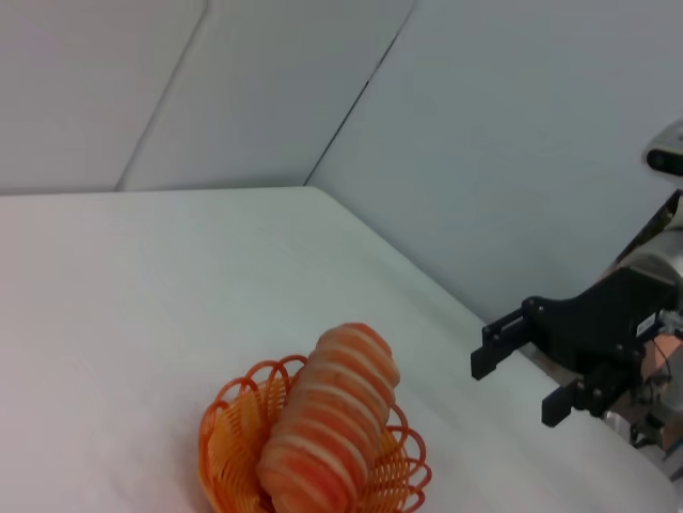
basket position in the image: <229, 442>
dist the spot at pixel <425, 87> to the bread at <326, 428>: 23.0 inches
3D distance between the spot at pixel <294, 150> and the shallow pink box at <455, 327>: not in view
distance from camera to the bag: no bag in view
